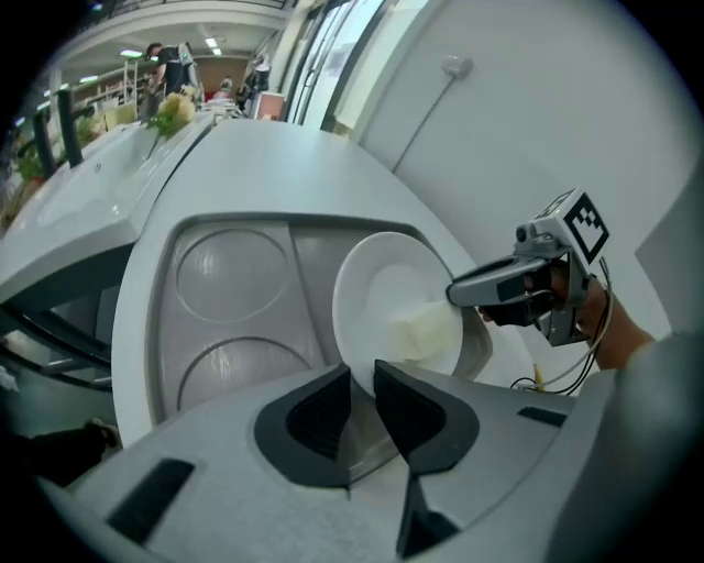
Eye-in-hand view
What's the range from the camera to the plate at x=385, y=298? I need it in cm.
14.2
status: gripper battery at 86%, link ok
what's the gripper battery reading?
86%
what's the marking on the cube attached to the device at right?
It has a black and white square fiducial-style marker.
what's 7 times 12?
84
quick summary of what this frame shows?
A wrist-view shot of a gripper at a white dish over a grey molded tray on a white table, with a second hand-held gripper on the right and people in the background.
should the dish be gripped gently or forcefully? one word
Gently
